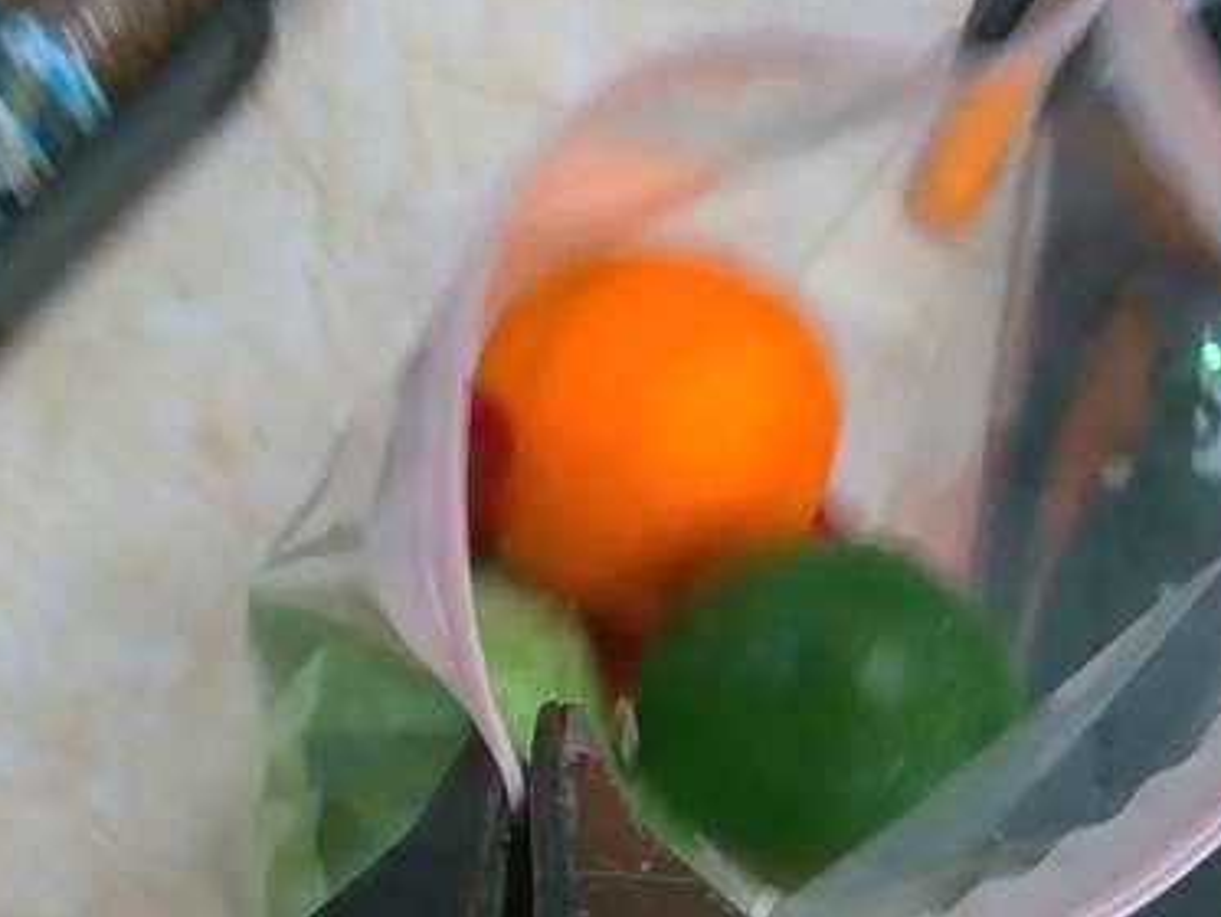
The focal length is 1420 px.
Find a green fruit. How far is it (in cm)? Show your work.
Location: (823, 686)
Endpoints: (675, 807), (944, 583)
Apparent size = sqrt((944 - 675)^2 + (807 - 583)^2) = 350 px
True size: about 5.3 cm
Distance = focal length * true size / apparent size = 1420 * 5.3 / 350 = 21.5 cm
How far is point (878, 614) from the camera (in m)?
0.208
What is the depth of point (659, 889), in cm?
9.5
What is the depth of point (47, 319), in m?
0.501
